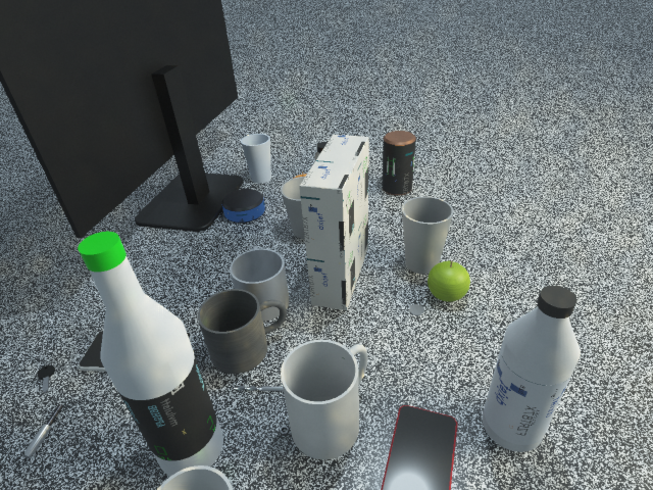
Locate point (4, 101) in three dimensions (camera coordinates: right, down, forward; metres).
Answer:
(-1.171, -0.521, 1.613)

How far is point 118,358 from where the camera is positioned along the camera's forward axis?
1.244 feet

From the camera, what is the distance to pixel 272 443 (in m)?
0.52

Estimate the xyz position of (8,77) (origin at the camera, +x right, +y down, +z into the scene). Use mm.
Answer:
(-379, -200, 529)

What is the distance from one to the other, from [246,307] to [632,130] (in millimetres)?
1108

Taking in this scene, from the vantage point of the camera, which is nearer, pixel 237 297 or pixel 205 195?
pixel 237 297

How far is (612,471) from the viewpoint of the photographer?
477mm

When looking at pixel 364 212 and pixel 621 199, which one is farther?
pixel 621 199

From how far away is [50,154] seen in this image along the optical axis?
0.60 m

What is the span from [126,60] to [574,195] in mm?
882

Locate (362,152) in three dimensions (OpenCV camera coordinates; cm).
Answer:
(5.3, -13.5, 65.0)

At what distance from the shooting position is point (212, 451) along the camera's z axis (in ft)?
1.63

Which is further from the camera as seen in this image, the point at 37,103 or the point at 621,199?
the point at 621,199

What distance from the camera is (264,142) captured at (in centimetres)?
101.1

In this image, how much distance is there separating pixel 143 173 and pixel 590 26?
2179 millimetres

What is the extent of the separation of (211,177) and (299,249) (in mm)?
355

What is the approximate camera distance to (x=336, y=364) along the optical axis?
519 mm

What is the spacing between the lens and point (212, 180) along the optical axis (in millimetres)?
1028

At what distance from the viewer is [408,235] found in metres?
0.71

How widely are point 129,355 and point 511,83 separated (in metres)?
1.50

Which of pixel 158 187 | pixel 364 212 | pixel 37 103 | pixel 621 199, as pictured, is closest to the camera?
pixel 37 103

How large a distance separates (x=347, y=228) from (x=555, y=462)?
367 mm

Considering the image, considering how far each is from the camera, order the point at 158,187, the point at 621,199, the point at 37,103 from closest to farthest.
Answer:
the point at 37,103 → the point at 621,199 → the point at 158,187
